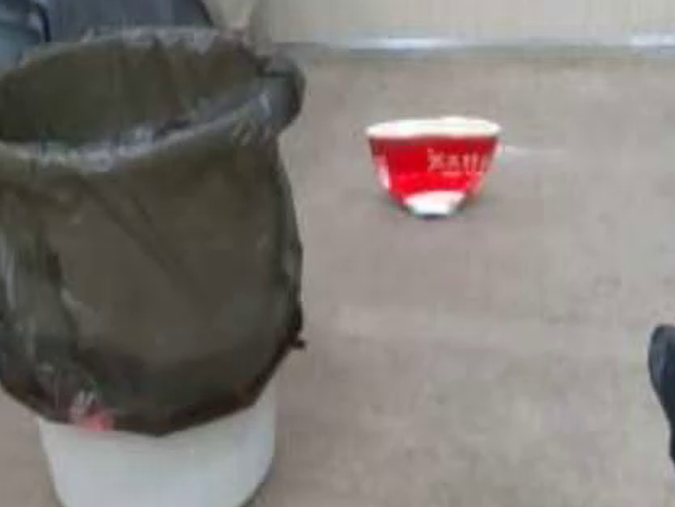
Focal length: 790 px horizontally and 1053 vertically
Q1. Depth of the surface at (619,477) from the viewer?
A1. 64.8 centimeters

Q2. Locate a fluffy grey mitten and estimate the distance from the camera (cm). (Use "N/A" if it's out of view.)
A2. N/A

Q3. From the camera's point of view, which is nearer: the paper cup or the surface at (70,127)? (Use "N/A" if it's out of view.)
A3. the surface at (70,127)

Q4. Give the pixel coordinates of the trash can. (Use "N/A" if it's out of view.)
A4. (136,276)

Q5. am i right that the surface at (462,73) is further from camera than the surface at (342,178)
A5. yes

